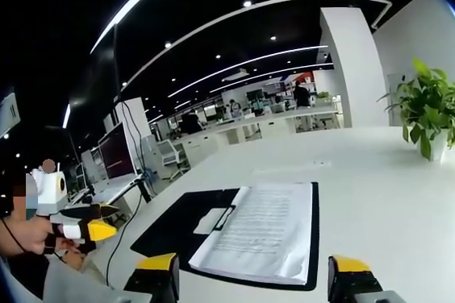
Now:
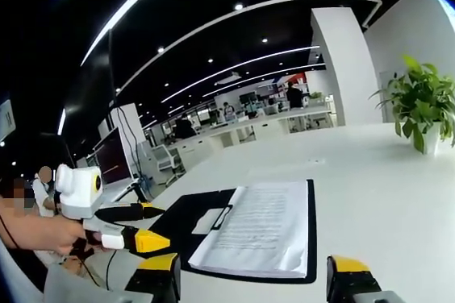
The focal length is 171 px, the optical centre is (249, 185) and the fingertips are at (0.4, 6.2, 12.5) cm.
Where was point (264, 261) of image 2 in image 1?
[264, 266]
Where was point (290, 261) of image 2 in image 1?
[290, 268]
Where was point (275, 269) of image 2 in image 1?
[275, 275]
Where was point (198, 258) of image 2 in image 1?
[198, 259]
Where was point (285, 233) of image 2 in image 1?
[287, 237]
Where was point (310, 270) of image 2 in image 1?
[310, 277]
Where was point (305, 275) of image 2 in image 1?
[305, 282]
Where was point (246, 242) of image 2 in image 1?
[247, 245]
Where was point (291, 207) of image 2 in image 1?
[295, 211]
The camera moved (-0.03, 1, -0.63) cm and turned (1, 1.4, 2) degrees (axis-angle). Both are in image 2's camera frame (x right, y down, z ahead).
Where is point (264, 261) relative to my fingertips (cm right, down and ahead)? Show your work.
In image 1: (264, 266)
Lens distortion: small
With the camera's turn undone = (264, 266) rotated by (-1, -1.4, -2) degrees = (263, 269)
Shift in y = 269 - 261 = 8 px, too small to triangulate
Depth ≈ 25.2 cm
Right of the camera ≈ 2.3 cm
Down from the camera ≈ 12.2 cm
Offset = (right, down, depth) - fingertips = (2.3, 12.2, 25.2) - (0.4, 6.2, 12.5) = (1.9, 6.0, 12.7) cm
Between the fingers? no
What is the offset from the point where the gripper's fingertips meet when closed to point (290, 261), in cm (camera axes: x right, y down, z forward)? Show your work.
In image 1: (290, 268)
Lens distortion: too large to triangulate
Depth ≈ 23.3 cm
Right of the camera ≈ 6.1 cm
Down from the camera ≈ 11.6 cm
Offset = (right, down, depth) - fingertips = (6.1, 11.6, 23.3) - (0.4, 6.2, 12.5) = (5.7, 5.4, 10.8) cm
Between the fingers? no
